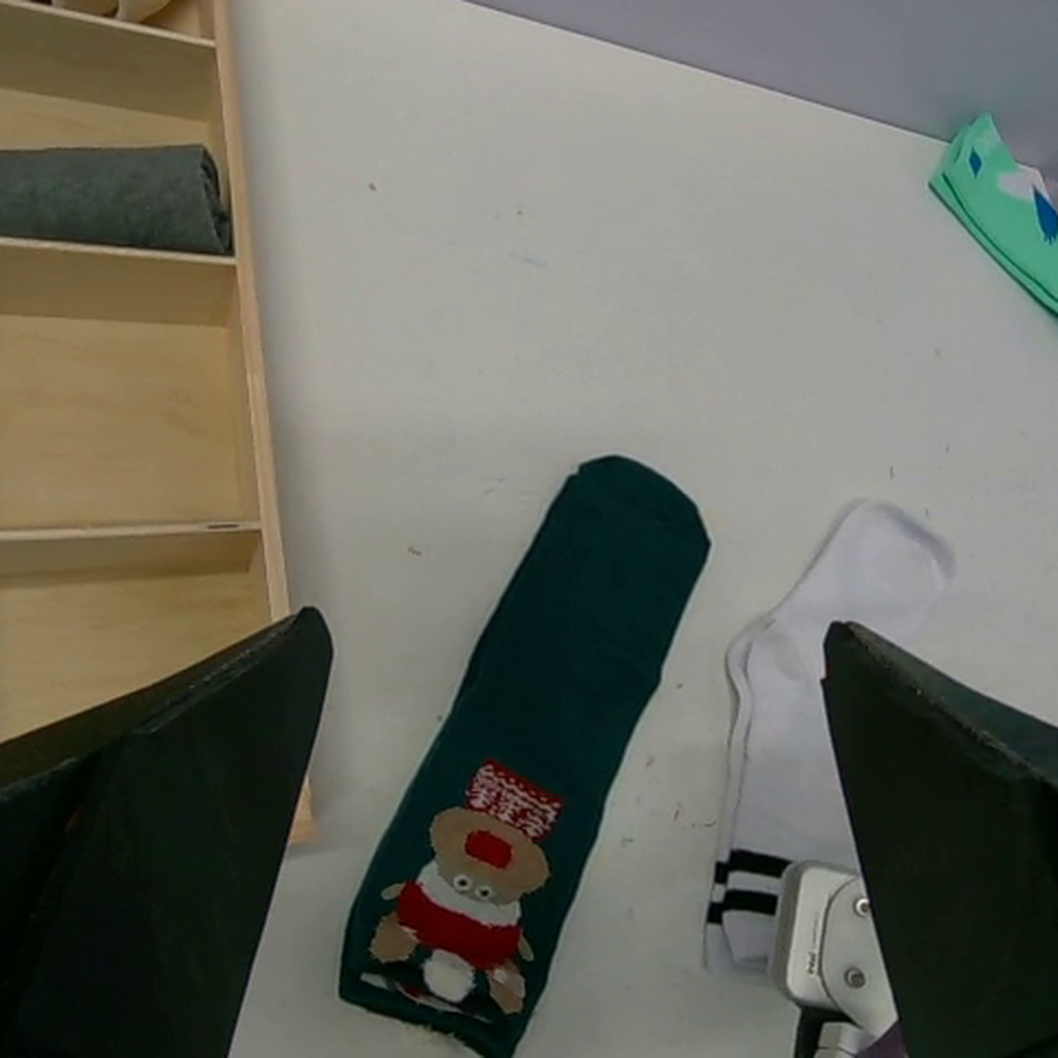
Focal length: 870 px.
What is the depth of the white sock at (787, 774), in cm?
49.0
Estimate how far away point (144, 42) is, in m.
0.36
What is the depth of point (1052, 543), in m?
0.61
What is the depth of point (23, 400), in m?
0.34
